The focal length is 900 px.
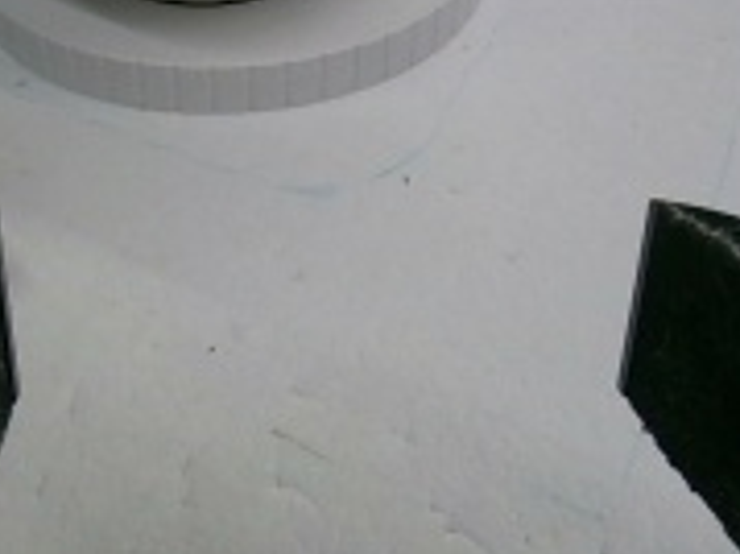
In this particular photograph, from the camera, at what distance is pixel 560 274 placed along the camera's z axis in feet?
0.710

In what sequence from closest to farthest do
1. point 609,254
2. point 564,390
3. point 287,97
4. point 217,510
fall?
1. point 217,510
2. point 564,390
3. point 609,254
4. point 287,97

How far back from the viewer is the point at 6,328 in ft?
0.379

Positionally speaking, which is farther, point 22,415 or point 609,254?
point 609,254

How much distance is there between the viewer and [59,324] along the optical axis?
0.194 m

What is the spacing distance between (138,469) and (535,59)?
0.171 metres

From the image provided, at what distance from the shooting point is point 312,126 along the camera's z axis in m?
0.246

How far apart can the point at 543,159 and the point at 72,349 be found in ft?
0.428

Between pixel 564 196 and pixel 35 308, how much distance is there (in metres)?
0.132

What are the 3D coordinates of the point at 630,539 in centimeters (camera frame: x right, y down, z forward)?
(4.8, 4.9, 17.3)

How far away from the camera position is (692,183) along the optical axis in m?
0.241

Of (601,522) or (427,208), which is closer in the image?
(601,522)

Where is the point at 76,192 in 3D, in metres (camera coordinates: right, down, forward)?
(-0.075, -0.022, 0.222)

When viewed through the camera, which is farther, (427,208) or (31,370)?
(427,208)

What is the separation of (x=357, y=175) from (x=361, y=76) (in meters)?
0.037

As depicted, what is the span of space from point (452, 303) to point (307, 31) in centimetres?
9.3

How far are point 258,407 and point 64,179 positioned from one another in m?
0.086

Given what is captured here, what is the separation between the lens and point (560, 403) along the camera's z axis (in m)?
0.193

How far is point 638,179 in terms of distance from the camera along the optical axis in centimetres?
24.1

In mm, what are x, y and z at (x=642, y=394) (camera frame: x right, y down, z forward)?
(34, 15, 118)

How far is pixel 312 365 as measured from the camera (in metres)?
0.193

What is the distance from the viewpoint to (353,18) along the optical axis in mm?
258

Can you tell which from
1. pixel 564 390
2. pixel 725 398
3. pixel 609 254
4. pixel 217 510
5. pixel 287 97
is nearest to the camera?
pixel 725 398
